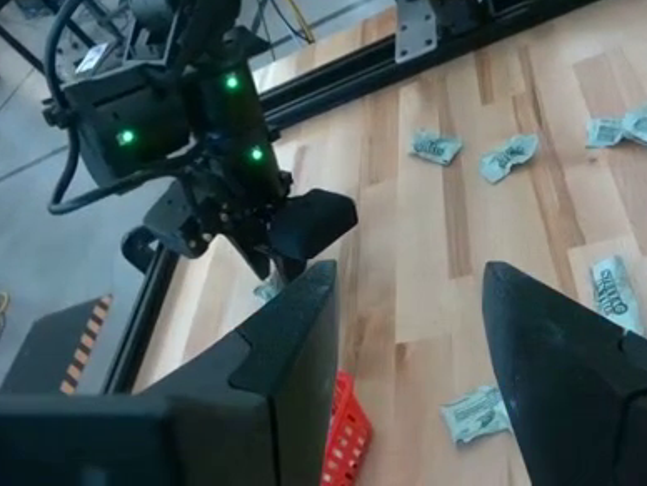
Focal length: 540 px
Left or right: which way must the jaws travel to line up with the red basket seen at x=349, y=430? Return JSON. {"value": "left"}
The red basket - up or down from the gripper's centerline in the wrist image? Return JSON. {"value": "down"}
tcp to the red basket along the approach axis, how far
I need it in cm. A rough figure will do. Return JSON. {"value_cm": 16}
